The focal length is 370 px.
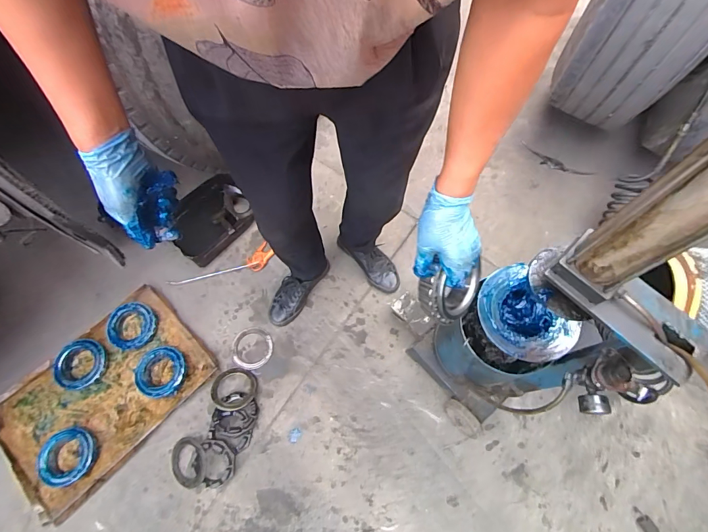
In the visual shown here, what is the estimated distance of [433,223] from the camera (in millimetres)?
491

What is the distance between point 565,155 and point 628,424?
91.2 cm

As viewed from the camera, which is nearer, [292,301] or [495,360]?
[495,360]

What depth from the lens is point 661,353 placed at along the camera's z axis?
1.556 ft

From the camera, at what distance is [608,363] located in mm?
561

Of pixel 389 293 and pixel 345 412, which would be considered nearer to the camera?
pixel 345 412

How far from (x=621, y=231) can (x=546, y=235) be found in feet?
3.148

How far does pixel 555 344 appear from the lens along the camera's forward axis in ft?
2.181

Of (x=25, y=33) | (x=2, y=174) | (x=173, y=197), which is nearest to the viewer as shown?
(x=25, y=33)

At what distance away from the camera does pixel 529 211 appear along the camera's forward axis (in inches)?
52.17

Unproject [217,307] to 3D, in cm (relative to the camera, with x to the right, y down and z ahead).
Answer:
(-42.4, 12.8, 115.3)

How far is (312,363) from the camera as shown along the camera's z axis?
1095mm

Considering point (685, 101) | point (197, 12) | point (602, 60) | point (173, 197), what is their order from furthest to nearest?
point (685, 101)
point (602, 60)
point (173, 197)
point (197, 12)

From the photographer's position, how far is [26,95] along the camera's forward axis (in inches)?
45.70

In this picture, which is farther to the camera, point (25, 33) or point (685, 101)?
point (685, 101)

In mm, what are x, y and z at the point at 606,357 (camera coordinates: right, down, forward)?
(388, 141, 571)

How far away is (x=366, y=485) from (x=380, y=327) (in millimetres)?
423

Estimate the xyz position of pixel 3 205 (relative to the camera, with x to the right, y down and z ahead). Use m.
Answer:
(-0.632, -0.109, 0.670)

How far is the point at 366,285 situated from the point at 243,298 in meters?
0.393

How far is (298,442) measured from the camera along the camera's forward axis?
1.019 metres

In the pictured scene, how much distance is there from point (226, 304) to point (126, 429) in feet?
1.401

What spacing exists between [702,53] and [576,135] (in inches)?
22.46

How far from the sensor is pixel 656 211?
1.173 feet
